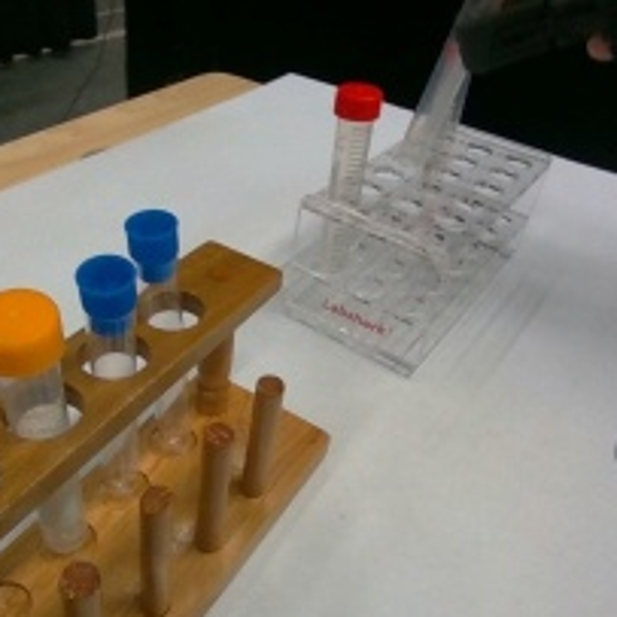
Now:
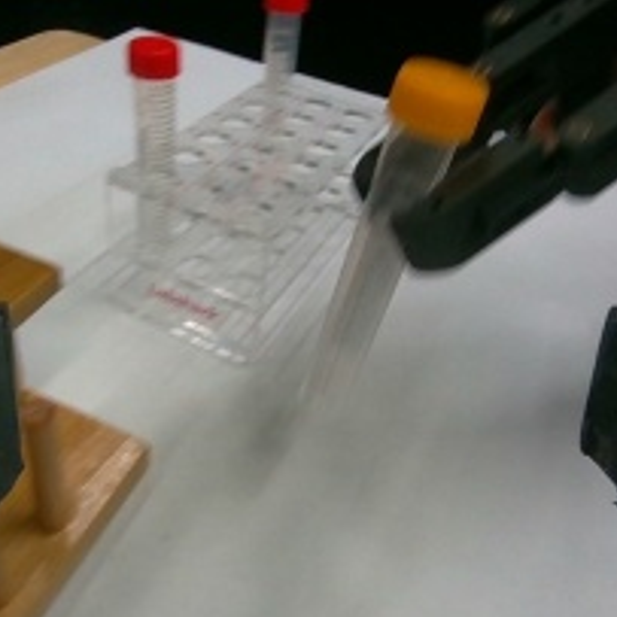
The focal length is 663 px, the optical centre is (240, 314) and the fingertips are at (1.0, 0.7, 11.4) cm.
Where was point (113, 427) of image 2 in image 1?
[297, 416]
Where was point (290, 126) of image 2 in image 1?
[455, 167]
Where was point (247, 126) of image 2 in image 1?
[417, 165]
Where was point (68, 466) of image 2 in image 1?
[274, 439]
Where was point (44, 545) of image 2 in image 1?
[247, 506]
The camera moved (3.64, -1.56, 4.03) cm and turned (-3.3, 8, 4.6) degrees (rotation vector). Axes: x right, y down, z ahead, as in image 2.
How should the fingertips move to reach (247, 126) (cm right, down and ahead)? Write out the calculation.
Match in image 1: (417, 165)
Lens distortion: small
Without the rotation = (417, 165) rotated by (3.3, -8, -4.6) degrees = (309, 119)
Disparity in x = 309 - 247 = 62 px
Pixels from centre = 309 - 240 = 69 px
Depth = (focal length * move right - pixels from centre * move ahead) / disparity = (663 * 3.64 - 69 * 4.03) / 62 = (2413.32 - 278.07) / 62 = 2135.25 / 62 = 34.4 cm
Right of the camera = (x - centre x) * depth / focal length = (247 - 240) * 34.4 / 663 = 0.4 cm
Down from the camera = (y - centre y) * depth / focal length = (126 - 314) * 34.4 / 663 = -9.8 cm
From the fingertips = (right, down, depth) - fingertips = (0.4, -9.8, 34.4) - (1.0, 0.7, 11.4) = (-0.6, -10.5, 23.0) cm
Between the fingers? no
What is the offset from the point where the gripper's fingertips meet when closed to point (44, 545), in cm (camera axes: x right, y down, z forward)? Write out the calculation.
Match in image 1: (247, 506)
Lens distortion: small
Without the rotation = (247, 506) rotated by (3.3, -8, -4.6) degrees = (168, 469)
Disparity in x = 168 - 44 = 124 px
Pixels from centre = 168 - 240 = -72 px
Depth = (focal length * move right - pixels from centre * move ahead) / disparity = (663 * 3.64 - (-72) * 4.03) / 124 = (2413.32 - (-290.16)) / 124 = 2703.48 / 124 = 21.8 cm
Right of the camera = (x - centre x) * depth / focal length = (44 - 240) * 21.8 / 663 = -6.4 cm
Down from the camera = (y - centre y) * depth / focal length = (545 - 314) * 21.8 / 663 = 7.6 cm
From the fingertips = (right, down, depth) - fingertips = (-6.4, 7.6, 21.8) - (1.0, 0.7, 11.4) = (-7.4, 6.9, 10.4) cm
Between the fingers? no
